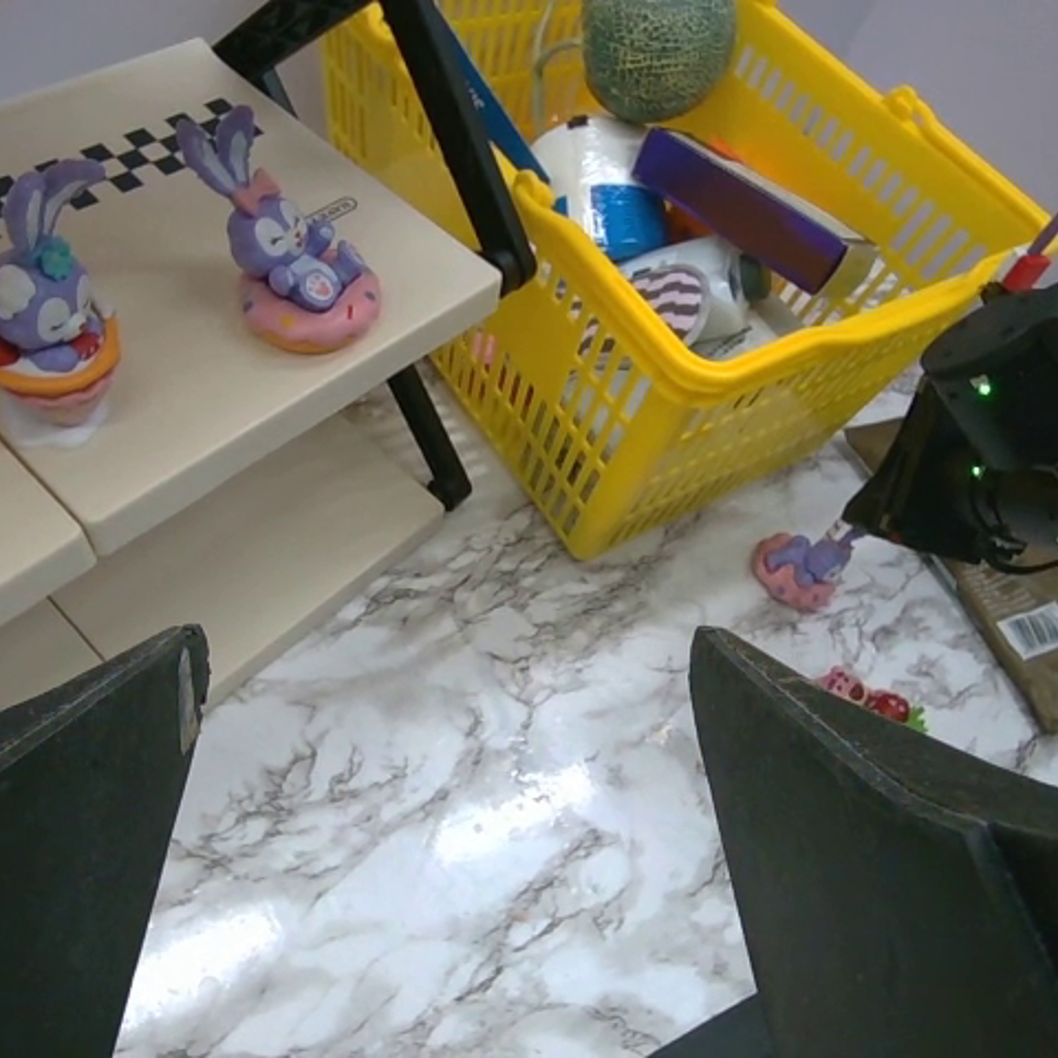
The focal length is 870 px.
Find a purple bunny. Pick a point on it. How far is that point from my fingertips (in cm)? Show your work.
Where the fingertips would meet: pixel (444, 648), depth ≈ 14.9 cm
Purple bunny: pixel (42, 309), depth ≈ 27.9 cm
Forward = object depth - fingertip depth = 27.9 - 14.9 = 13.0 cm
Right of the fingertips ≈ -13.6 cm
Down from the fingertips ≈ -9.4 cm
Distance = √(forward² + right² + down²) = √(13.0² + (-13.6)² + (-9.4)²) = 21.0 cm
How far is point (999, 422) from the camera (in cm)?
37.6
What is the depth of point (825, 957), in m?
0.092
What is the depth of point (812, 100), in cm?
62.2
